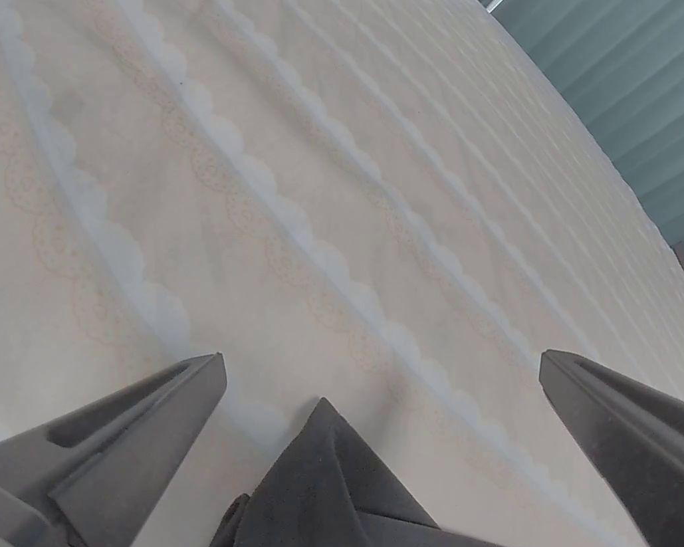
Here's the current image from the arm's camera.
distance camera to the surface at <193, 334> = 13 centimetres.
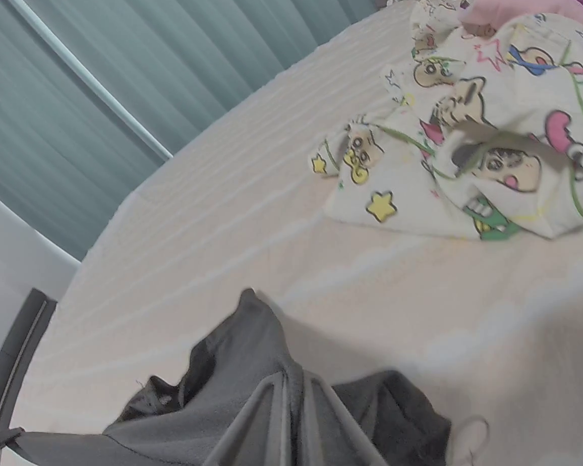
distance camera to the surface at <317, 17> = 107 centimetres.
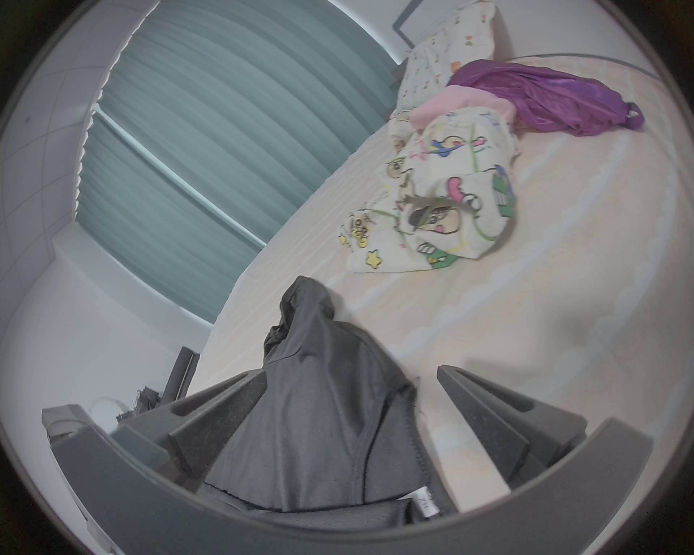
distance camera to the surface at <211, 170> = 114 centimetres.
